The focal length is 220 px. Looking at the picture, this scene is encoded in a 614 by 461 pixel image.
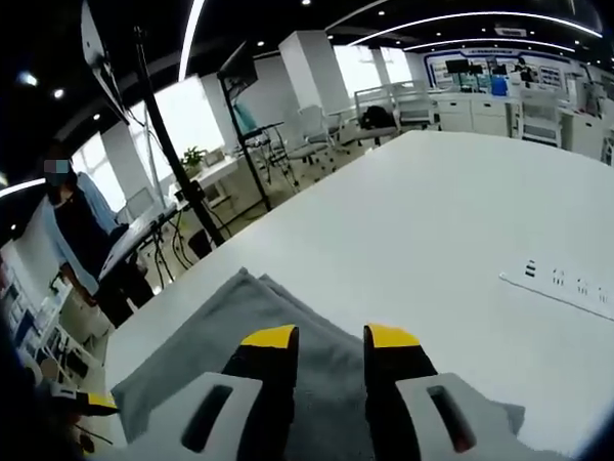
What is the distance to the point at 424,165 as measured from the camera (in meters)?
0.45

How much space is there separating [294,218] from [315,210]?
46 mm

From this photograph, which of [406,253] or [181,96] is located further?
[181,96]

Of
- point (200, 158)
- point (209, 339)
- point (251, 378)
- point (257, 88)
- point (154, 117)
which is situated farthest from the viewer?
point (257, 88)

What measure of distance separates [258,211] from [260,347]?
290.0cm

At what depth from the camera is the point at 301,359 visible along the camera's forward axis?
184 millimetres

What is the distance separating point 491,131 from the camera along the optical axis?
147.3cm

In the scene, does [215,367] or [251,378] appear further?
[215,367]

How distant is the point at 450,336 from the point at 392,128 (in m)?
2.42

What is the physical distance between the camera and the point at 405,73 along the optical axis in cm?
473.6

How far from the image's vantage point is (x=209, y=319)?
10.67 inches

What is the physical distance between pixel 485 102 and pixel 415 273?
2468 mm

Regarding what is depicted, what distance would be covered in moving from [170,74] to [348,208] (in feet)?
15.13

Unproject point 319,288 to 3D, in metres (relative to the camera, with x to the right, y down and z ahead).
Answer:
(0.015, 0.070, 0.258)

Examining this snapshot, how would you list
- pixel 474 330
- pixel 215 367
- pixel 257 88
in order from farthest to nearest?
pixel 257 88
pixel 215 367
pixel 474 330

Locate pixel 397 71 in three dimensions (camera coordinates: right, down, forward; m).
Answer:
(2.496, -4.624, 4.618)

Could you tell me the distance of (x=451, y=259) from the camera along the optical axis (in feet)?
0.70

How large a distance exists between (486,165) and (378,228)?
329 mm

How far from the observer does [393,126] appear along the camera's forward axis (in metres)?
2.10

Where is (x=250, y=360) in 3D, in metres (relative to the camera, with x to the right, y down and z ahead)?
(-0.024, 0.052, 0.075)

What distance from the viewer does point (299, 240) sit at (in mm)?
364

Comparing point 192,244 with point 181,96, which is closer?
point 192,244

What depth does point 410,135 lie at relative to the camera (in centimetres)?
69.4
